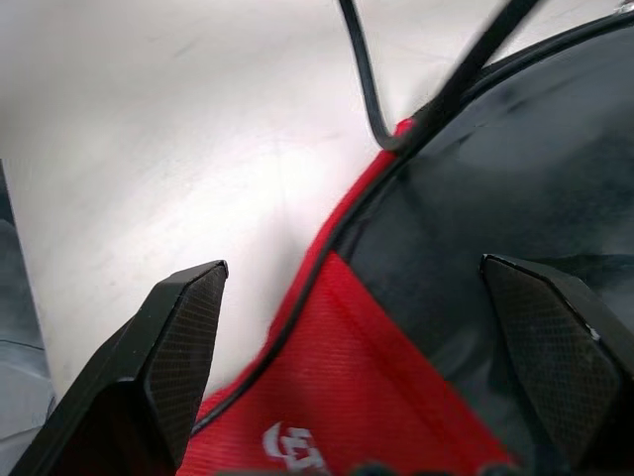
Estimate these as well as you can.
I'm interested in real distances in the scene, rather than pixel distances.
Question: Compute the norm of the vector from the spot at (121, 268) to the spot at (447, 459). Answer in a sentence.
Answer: Measured point to point, the spot at (121, 268) and the spot at (447, 459) are 12.6 cm apart.

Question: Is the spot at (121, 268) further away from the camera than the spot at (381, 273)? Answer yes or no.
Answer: Yes.

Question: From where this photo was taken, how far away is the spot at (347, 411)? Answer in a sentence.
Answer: The distance between the lens and the spot at (347, 411) is 10.0 cm.

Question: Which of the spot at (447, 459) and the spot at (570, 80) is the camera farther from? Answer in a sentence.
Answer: Seen from the camera, of the spot at (447, 459) and the spot at (570, 80) the further one is the spot at (570, 80).

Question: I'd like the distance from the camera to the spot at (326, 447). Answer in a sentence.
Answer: The spot at (326, 447) lies at roughly 9.9 cm from the camera.

